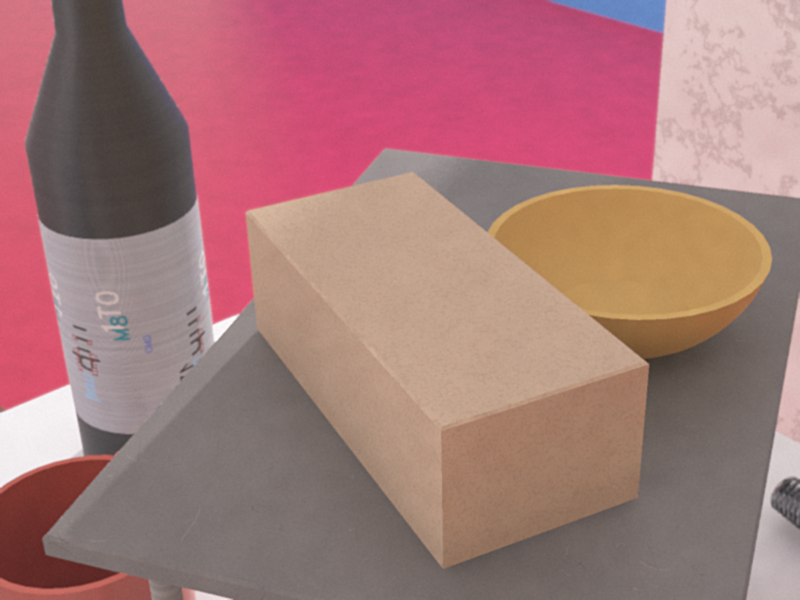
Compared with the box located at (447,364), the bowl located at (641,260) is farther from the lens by 0.13m.
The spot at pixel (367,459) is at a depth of 0.38m.
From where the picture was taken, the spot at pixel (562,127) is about 3.43m away.
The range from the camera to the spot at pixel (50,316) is 2.66m.
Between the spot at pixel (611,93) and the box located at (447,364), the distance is 3.39m.
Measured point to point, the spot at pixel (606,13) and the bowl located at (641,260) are 3.88m apart.
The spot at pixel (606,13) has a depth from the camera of 4.20m.
